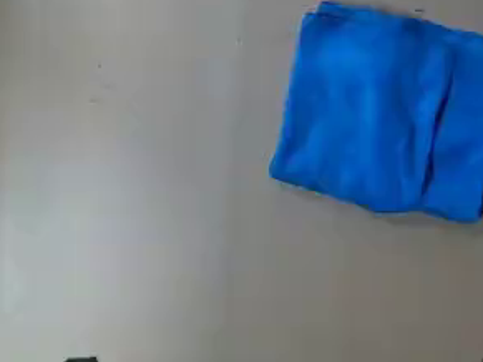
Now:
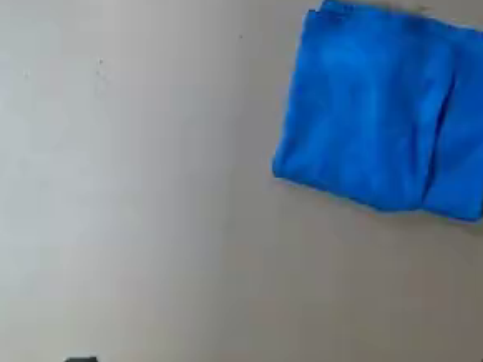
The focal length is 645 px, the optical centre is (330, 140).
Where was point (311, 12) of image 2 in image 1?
[308, 14]
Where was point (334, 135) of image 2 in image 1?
[332, 137]
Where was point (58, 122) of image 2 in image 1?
[57, 125]
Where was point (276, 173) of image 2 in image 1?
[274, 176]
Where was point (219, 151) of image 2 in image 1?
[218, 154]
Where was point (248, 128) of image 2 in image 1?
[246, 131]
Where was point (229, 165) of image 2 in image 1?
[228, 167]
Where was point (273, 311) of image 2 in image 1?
[271, 313]
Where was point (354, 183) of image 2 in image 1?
[352, 185]
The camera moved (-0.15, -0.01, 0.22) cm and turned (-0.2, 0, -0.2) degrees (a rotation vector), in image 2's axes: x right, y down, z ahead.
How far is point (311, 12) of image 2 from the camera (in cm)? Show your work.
Same point in image 1: (308, 14)
Lens distortion: small
With the camera's turn undone = (308, 14) rotated by (0.2, 0, 0.2) degrees = (308, 12)
Shift in x = 308 − 311 = -3 px, too small to triangulate
Estimated depth ≈ 49.3 cm
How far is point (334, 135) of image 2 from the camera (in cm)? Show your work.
Same point in image 1: (332, 137)
Lens distortion: small
With the camera's turn undone = (332, 137) rotated by (0.2, 0, 0.2) degrees = (332, 135)
Shift in x = 332 − 334 = -2 px, too small to triangulate
Estimated depth ≈ 49.7 cm
